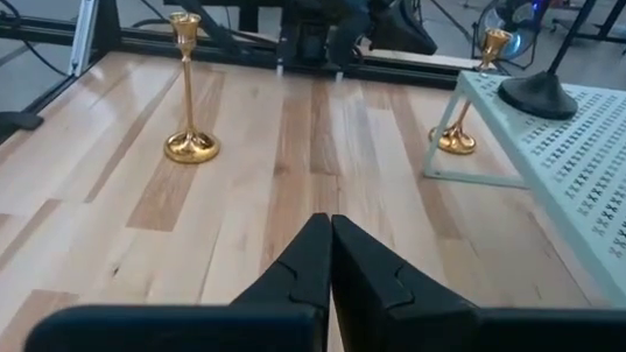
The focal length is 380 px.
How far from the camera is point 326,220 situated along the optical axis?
9.8 centimetres

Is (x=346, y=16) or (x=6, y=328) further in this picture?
(x=346, y=16)

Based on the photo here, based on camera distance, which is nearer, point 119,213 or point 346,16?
point 119,213

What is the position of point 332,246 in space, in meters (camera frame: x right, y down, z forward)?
(0.004, 0.016, 0.086)

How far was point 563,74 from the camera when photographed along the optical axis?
3214 mm

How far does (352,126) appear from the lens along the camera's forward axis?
555 millimetres

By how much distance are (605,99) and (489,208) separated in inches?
6.22

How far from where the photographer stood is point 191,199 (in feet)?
1.298

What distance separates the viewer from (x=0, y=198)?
358 mm

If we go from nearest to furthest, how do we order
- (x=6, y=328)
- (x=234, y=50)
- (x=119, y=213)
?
(x=6, y=328)
(x=119, y=213)
(x=234, y=50)

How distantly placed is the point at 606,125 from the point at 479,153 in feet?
0.649

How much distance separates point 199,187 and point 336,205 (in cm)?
15.1

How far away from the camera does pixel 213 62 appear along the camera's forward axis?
66.7cm

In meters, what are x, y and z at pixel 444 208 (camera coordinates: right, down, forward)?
(0.150, 0.036, 0.442)

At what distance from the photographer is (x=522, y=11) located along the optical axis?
321.7cm

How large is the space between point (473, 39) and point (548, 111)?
3574mm

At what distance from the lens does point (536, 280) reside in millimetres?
377

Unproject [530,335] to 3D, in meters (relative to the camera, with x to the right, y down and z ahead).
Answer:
(0.020, 0.015, 0.037)

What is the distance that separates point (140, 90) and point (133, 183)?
0.716ft

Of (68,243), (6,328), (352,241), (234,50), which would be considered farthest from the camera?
(234,50)

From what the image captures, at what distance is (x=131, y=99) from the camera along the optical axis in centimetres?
53.3

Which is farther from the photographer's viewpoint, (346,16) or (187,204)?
(346,16)

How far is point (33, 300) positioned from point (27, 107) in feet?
1.042
